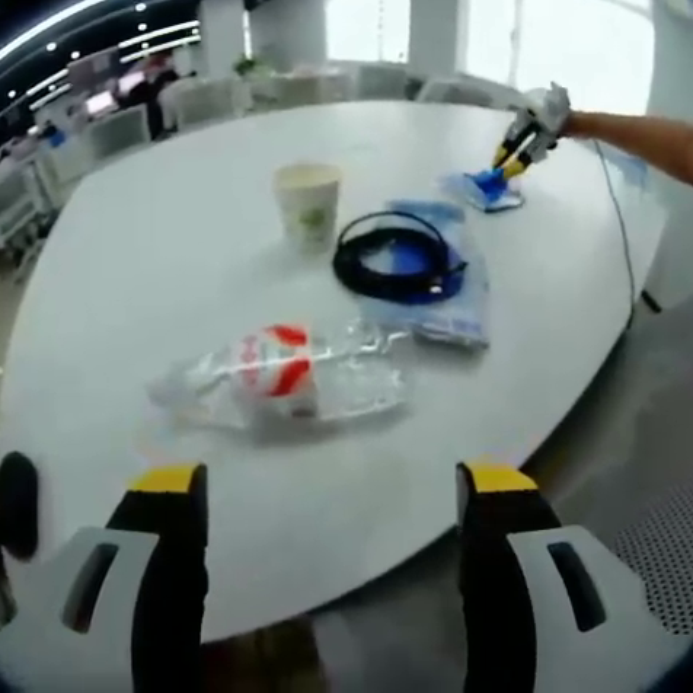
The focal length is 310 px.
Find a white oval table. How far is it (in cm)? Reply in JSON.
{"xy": [143, 272], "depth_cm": 31.4}
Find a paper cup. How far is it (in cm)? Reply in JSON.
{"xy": [307, 198], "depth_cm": 26.4}
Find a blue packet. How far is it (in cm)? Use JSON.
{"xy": [485, 188], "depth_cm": 39.5}
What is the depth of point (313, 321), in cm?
25.8
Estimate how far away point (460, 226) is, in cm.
32.7
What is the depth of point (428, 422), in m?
0.20
